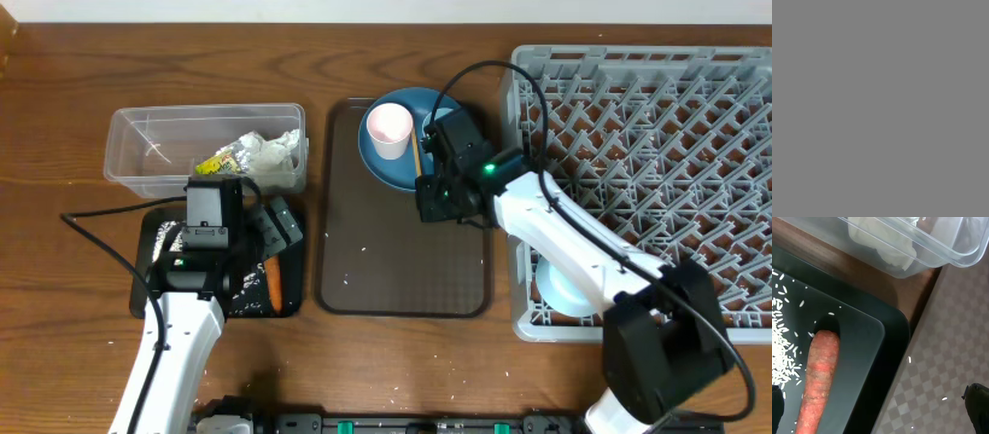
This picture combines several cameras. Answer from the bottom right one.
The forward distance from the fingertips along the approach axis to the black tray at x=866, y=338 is 11 cm.
